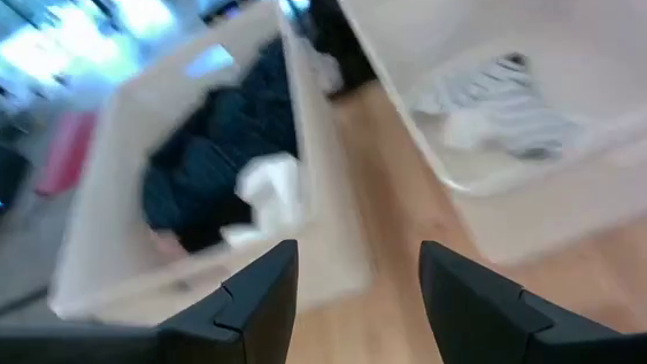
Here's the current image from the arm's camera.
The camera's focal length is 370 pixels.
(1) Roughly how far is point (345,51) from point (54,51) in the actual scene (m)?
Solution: 3.9 m
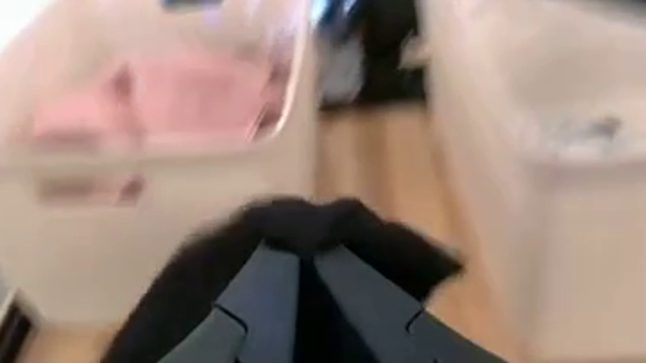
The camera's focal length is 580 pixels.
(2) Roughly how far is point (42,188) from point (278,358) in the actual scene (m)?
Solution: 0.4 m
